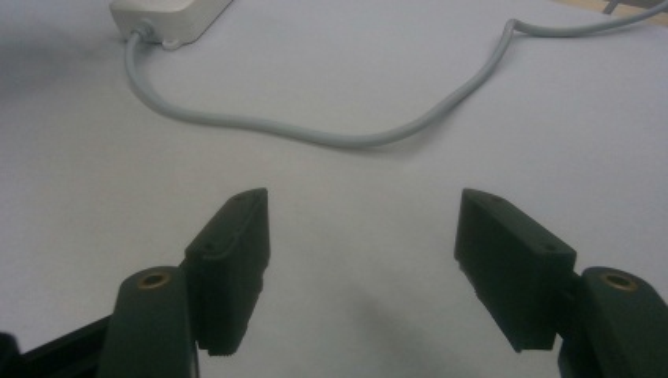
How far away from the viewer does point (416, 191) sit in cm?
19.0

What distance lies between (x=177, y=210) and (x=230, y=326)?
5.14 inches

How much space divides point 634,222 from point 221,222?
0.674ft

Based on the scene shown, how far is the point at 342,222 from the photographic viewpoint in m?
0.177

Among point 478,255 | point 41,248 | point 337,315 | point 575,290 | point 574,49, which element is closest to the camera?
point 575,290

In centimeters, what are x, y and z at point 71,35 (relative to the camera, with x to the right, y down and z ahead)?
(-23.5, -13.8, 30.6)

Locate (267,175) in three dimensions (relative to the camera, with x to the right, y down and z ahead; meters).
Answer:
(-0.038, -0.008, 0.198)

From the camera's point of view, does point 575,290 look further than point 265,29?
No

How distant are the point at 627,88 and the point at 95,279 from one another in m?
0.357

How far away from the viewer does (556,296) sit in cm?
7.1

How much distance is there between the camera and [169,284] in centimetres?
6.5

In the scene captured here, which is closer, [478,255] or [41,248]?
[478,255]

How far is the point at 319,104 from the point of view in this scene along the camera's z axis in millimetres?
237

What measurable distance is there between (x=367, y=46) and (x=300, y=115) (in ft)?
0.335

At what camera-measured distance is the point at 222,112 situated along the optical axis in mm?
234

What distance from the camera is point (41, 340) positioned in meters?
0.142

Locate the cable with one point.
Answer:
(339, 139)

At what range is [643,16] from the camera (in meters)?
0.305
